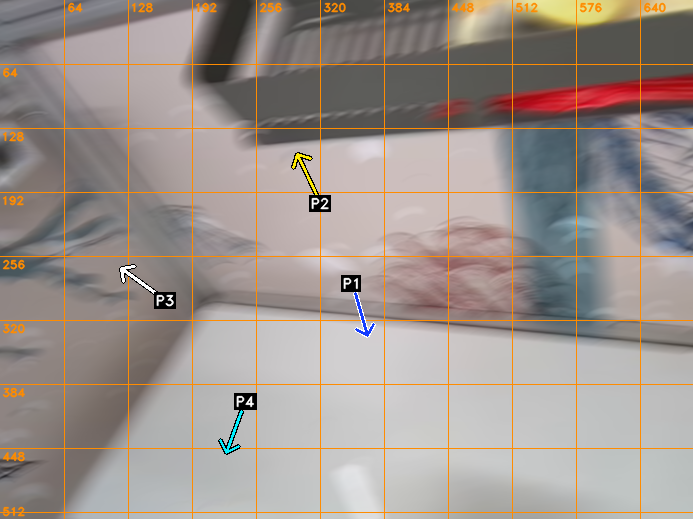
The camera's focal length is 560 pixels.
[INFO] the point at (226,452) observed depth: 677 mm
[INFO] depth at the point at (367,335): 716 mm
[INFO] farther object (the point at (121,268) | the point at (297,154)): the point at (121,268)
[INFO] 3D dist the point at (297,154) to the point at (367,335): 224 mm
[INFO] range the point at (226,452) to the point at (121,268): 326 mm
